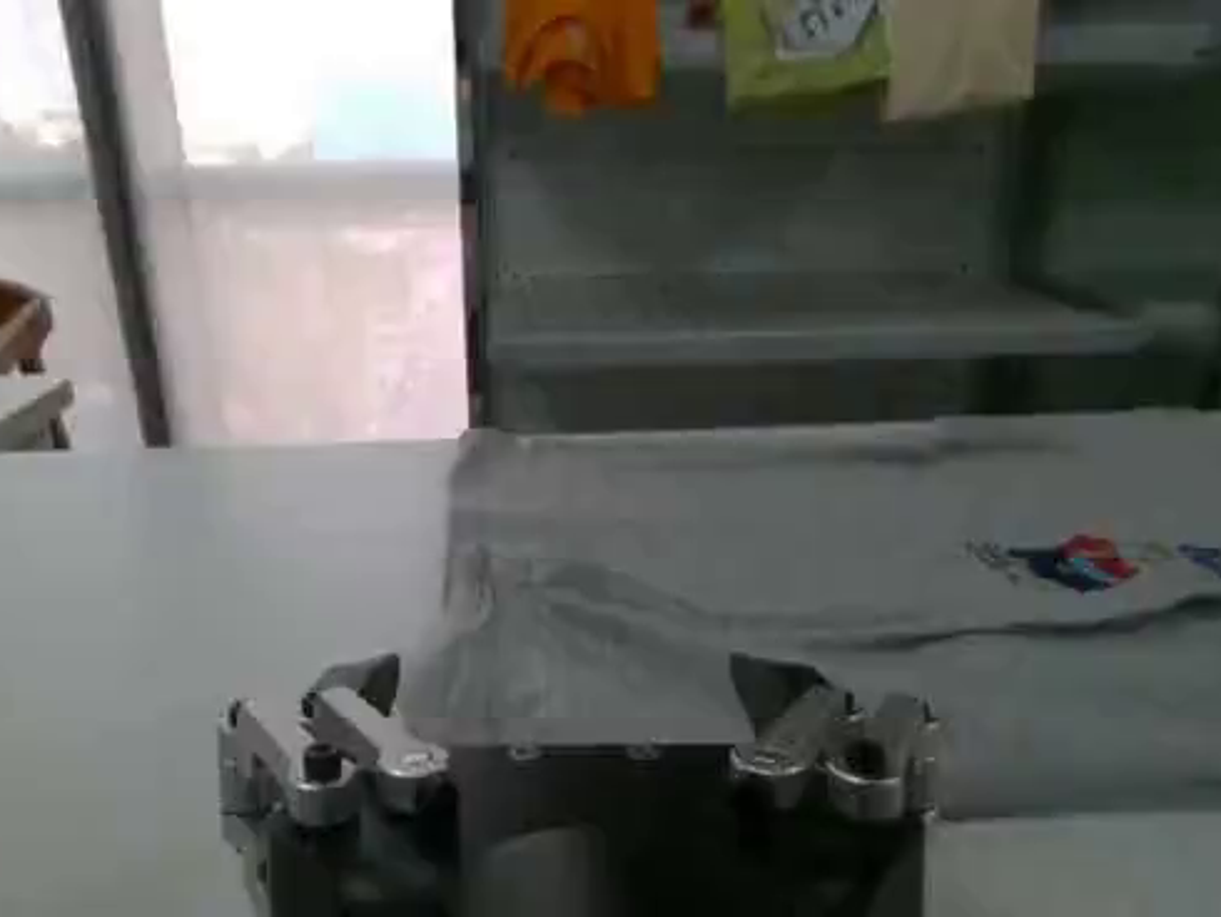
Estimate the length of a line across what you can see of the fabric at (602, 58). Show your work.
Physical span ≈ 18.1 cm
Edges: (504, 58), (659, 58)
Span in pixels = 659 - 504 = 155 px
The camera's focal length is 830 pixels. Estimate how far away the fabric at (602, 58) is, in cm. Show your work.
Distance = focal length * physical span / span in pixels = 830 * 18.1 / 155 = 96.9 cm
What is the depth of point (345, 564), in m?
0.396
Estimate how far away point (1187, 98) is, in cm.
105.6
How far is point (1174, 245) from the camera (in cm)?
108.3
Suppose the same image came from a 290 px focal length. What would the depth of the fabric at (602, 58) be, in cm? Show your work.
Distance = focal length * physical span / span in pixels = 290 * 18.1 / 155 = 33.9 cm
